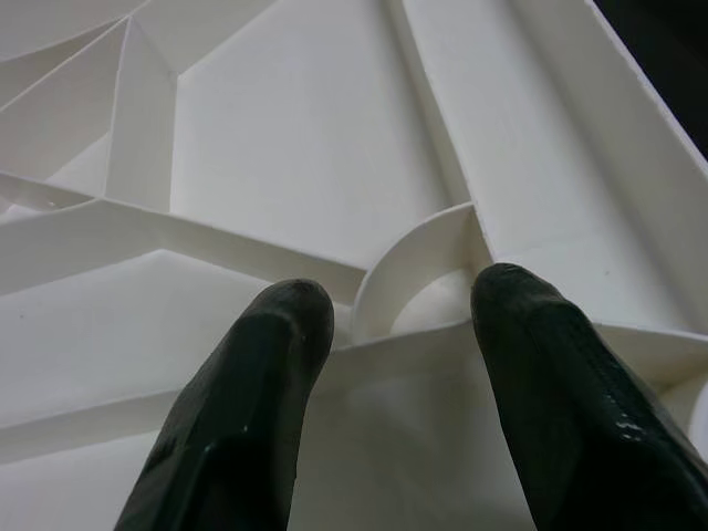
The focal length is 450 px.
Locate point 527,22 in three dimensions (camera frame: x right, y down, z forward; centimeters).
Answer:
(6.2, -8.8, 16.5)

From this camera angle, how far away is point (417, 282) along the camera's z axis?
0.406ft

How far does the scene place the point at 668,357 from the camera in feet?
0.307

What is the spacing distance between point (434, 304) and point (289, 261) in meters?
0.044

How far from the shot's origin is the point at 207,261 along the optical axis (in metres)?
0.151

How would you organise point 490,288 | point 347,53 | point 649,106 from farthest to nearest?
1. point 347,53
2. point 649,106
3. point 490,288

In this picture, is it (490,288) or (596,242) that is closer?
(490,288)

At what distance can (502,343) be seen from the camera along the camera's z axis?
80 mm

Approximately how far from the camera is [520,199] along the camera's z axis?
136mm

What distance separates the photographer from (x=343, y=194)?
0.150 m

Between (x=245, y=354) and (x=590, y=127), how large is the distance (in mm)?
129

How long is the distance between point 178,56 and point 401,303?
0.519 ft

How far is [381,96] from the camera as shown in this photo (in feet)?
0.548

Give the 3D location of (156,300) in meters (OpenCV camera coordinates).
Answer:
(-0.068, 0.013, 0.151)

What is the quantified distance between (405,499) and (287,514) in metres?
0.043

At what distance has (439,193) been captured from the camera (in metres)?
0.141

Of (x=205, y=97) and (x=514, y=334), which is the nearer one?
(x=514, y=334)

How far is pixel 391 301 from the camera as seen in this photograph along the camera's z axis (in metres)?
0.117

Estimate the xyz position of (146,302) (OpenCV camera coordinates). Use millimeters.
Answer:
(-72, 14, 151)

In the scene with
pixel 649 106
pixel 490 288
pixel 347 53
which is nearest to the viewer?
pixel 490 288

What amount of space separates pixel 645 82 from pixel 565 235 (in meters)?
0.045

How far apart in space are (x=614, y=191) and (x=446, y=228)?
0.050 m

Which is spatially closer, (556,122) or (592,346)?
(592,346)
